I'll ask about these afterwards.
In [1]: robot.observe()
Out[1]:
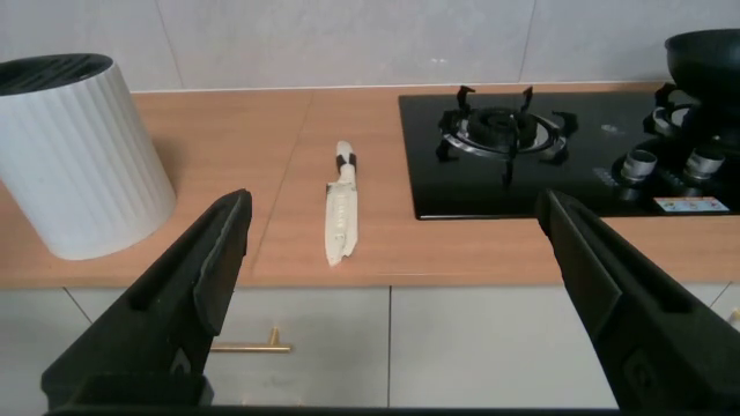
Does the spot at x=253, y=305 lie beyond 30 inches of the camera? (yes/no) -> no
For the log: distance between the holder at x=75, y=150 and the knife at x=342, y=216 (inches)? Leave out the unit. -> 11.4
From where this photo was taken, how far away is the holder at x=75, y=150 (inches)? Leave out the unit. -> 15.2
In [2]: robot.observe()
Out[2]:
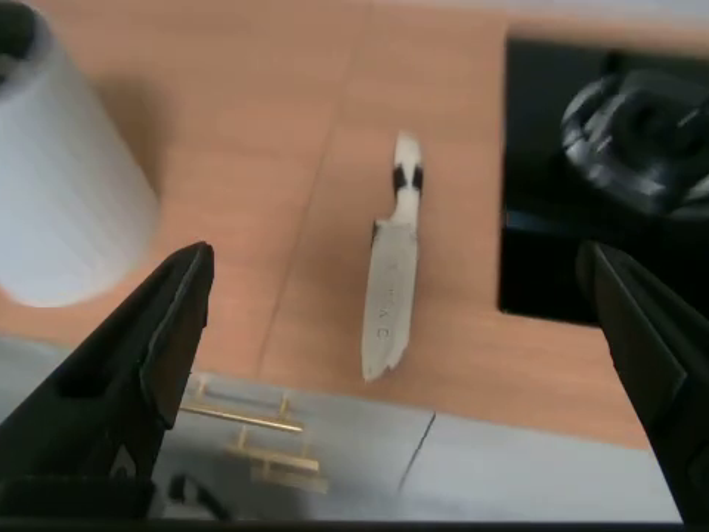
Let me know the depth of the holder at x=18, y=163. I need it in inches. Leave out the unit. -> 12.4
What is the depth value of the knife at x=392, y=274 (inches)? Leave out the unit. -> 16.4
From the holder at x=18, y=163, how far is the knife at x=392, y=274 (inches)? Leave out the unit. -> 11.1
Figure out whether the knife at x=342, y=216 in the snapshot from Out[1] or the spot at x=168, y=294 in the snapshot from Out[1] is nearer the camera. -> spot at x=168, y=294 in the snapshot from Out[1]
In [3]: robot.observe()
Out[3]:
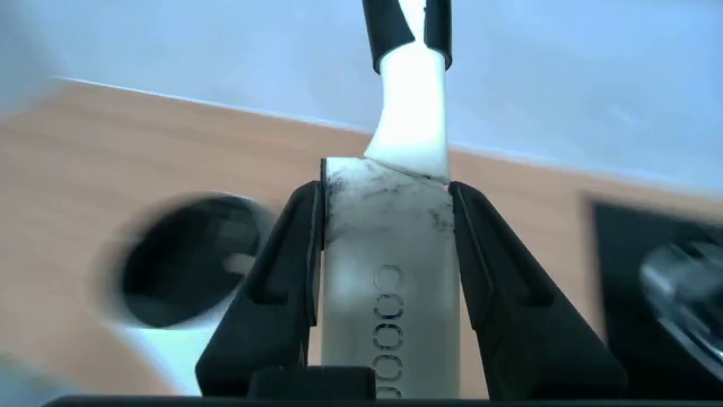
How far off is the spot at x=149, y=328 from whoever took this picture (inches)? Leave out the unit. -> 10.9
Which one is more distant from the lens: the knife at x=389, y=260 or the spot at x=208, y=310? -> spot at x=208, y=310
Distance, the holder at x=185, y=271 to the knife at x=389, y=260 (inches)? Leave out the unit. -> 10.4
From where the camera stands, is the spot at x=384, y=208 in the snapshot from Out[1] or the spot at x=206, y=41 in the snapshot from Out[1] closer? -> spot at x=384, y=208 in the snapshot from Out[1]
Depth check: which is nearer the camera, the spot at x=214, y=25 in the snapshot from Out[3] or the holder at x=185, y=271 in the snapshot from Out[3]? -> holder at x=185, y=271 in the snapshot from Out[3]
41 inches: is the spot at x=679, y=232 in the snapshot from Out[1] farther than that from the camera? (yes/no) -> no
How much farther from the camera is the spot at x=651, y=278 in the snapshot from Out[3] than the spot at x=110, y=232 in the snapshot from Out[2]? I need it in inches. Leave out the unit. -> 4.0
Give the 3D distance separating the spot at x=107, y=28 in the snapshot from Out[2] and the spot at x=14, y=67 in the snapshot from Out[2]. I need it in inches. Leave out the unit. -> 14.8
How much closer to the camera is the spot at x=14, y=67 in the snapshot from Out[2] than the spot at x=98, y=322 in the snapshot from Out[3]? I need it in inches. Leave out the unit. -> 8.1
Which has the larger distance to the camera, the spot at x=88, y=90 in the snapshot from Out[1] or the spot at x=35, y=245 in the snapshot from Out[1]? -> spot at x=35, y=245 in the snapshot from Out[1]
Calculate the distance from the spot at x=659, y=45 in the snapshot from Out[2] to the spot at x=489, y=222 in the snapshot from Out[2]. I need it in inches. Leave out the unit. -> 14.2
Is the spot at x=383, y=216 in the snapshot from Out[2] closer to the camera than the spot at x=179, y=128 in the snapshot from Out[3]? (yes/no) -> yes
